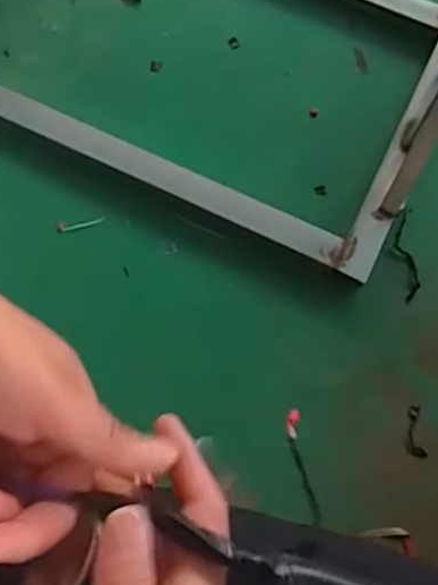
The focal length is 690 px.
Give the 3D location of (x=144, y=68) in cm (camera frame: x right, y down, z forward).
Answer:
(-11.9, -35.5, 107.9)

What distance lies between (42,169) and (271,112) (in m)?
0.362

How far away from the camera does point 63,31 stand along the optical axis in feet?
3.588

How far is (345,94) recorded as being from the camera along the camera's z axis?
42.33 inches

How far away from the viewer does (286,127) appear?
107.4cm

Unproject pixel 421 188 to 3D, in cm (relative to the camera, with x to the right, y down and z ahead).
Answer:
(30.0, -15.4, 103.2)

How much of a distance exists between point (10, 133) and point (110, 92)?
0.169m

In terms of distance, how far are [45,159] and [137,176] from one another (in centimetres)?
14.1

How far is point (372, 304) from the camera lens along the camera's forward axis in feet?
3.162

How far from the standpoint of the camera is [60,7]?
1097 millimetres

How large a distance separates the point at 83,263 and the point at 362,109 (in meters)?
0.490

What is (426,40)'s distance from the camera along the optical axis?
108.2 cm

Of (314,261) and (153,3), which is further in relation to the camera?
(153,3)

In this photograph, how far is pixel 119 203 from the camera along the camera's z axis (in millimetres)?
997

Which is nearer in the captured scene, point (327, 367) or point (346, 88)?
point (327, 367)

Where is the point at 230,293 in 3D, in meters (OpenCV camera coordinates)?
(0.016, 0.000, 0.981)

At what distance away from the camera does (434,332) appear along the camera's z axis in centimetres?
97.4

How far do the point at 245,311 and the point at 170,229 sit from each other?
158mm

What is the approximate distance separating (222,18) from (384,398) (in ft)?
2.109

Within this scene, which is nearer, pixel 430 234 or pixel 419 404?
pixel 419 404

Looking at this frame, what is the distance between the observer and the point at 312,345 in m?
0.960
